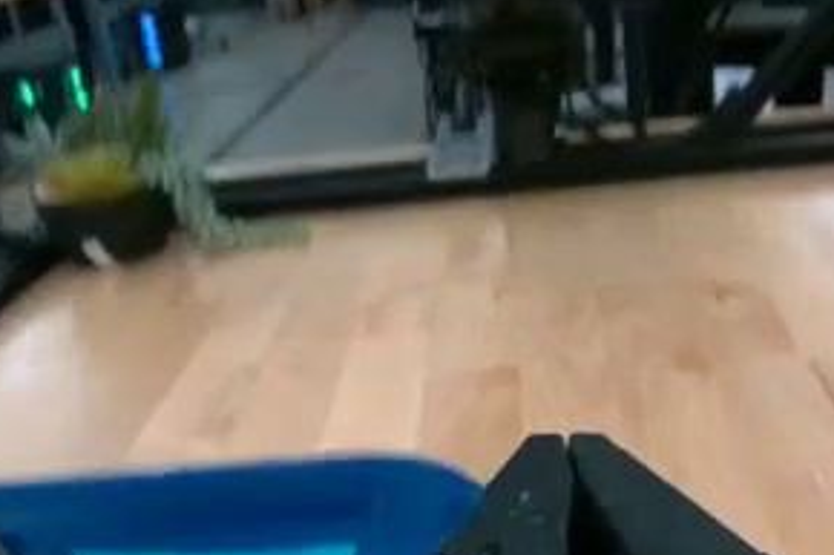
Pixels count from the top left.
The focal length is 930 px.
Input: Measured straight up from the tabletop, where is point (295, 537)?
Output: Roughly 0mm.
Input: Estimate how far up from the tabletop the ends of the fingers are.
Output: Roughly 166mm.
